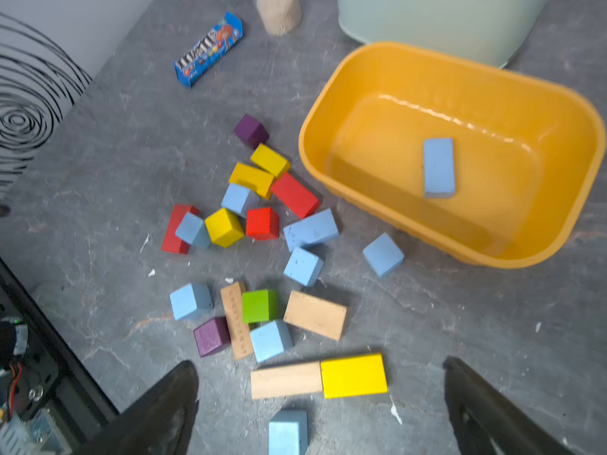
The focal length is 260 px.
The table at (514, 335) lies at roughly 22 cm from the camera.
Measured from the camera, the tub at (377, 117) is 31 cm away.
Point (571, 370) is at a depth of 21 cm.
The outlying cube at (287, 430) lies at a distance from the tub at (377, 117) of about 33 cm.
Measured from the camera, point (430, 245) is 26 cm away.
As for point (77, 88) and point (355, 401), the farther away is point (77, 88).
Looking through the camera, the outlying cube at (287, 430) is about 23 cm away.
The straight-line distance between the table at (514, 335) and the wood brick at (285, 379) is 22 cm.
